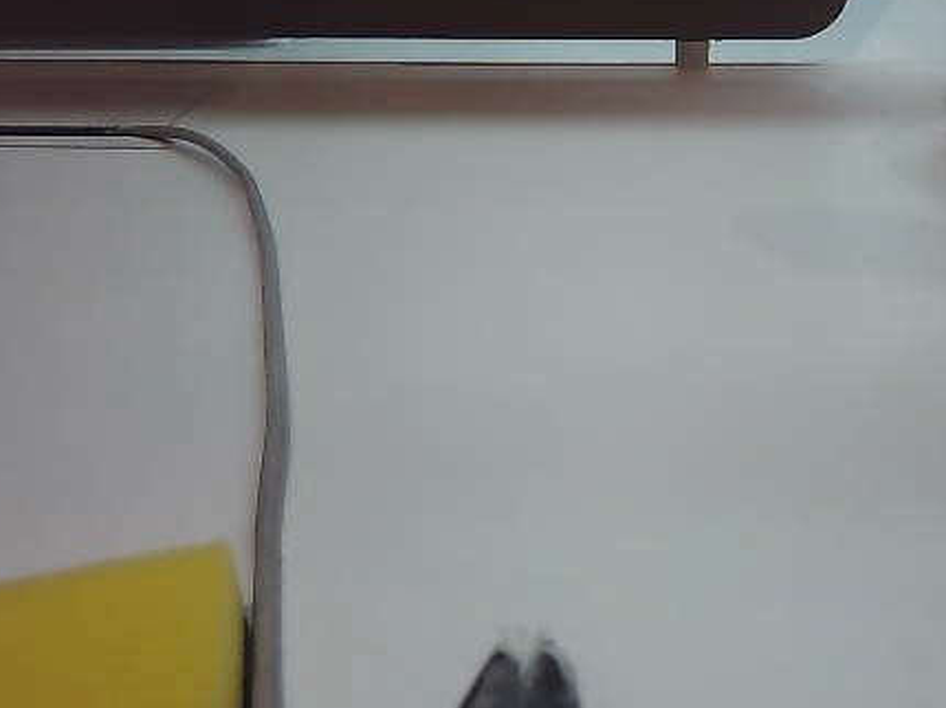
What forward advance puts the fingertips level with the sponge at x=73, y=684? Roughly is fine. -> Around 86 mm
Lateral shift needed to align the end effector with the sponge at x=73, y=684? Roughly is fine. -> Left by 119 mm
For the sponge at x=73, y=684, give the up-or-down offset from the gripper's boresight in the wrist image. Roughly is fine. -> Down by 121 mm
